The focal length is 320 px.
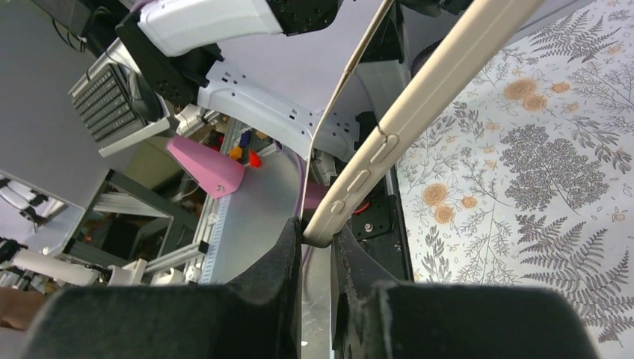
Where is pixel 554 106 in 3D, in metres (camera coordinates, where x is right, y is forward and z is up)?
(0.341, 0.465, 0.111)

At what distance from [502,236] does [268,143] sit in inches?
25.69

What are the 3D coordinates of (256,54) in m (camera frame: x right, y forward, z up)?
(-0.143, 0.729, 0.290)

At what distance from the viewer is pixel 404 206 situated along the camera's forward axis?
529 millimetres

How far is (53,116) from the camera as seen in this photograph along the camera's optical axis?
1890 millimetres

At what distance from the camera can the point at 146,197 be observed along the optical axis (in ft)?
7.22

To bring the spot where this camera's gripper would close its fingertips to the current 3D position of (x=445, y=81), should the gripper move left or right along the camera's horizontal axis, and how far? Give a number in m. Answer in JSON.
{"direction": "right", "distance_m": 0.030}

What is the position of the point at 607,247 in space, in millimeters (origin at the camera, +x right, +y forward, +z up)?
(308, 343, -69)

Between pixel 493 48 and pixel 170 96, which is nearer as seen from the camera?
pixel 493 48

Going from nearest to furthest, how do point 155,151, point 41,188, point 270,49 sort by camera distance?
point 270,49 < point 41,188 < point 155,151

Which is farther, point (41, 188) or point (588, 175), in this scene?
point (41, 188)

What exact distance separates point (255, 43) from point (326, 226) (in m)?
0.69

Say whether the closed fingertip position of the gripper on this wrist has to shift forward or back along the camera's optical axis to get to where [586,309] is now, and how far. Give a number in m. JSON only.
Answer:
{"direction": "forward", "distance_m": 0.177}

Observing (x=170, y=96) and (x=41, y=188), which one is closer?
(x=170, y=96)

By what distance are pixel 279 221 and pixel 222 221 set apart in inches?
8.81

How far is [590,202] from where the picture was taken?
14.75 inches

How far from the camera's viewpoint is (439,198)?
0.50 metres

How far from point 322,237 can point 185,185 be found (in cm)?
263.6

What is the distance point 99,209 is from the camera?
221.9cm

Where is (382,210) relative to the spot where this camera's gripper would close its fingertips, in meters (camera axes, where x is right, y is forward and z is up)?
(0.105, 0.393, -0.027)

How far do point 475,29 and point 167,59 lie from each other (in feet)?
1.34

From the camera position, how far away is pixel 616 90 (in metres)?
0.42

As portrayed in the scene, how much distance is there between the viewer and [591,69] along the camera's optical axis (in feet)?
1.51

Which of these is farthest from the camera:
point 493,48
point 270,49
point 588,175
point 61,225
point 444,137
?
point 61,225

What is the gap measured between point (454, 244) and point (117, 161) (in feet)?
7.38

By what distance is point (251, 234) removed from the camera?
73.7 cm

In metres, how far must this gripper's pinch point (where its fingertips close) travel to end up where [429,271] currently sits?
0.35
